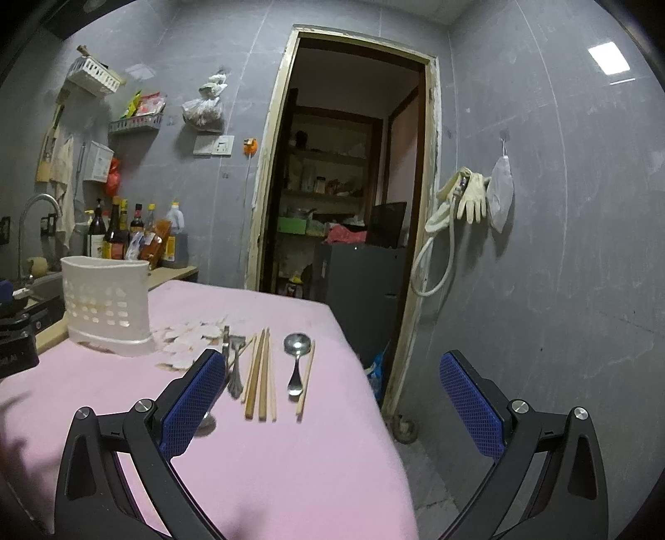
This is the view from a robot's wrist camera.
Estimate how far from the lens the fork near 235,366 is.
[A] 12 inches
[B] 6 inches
[A]

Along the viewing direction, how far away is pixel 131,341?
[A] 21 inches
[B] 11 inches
[B]

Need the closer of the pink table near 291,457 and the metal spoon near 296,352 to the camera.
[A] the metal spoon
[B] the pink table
[B]

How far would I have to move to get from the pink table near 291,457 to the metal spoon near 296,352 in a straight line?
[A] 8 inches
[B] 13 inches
[A]

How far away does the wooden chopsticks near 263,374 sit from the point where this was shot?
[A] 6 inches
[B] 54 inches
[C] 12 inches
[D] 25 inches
[C]

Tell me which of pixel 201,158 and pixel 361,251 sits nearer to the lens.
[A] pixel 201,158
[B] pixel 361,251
[A]

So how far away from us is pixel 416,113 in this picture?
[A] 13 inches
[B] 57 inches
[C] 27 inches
[B]

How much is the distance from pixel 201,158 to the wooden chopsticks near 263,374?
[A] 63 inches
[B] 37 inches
[B]

